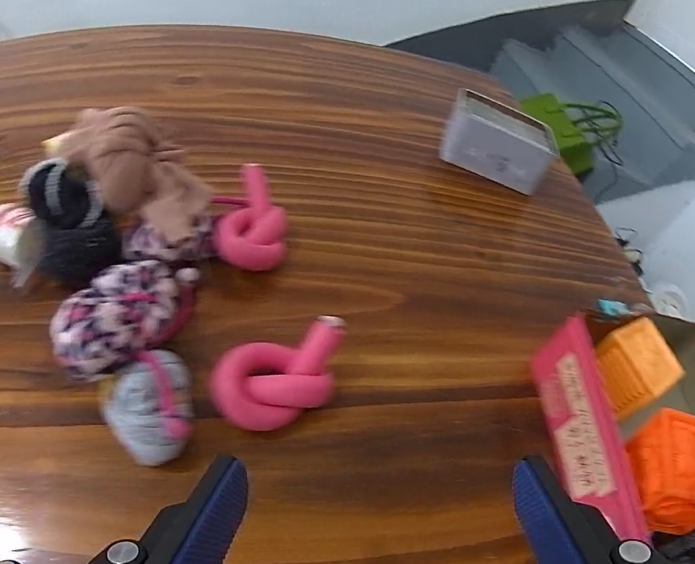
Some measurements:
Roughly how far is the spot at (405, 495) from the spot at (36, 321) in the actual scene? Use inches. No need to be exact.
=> Straight line: 10 inches.
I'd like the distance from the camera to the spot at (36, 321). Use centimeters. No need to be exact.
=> Maybe 23 centimeters.
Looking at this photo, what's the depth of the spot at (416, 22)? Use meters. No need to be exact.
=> Somewhere near 1.63 meters.
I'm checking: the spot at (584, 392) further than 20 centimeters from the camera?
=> Yes
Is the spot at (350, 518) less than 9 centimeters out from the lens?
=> No
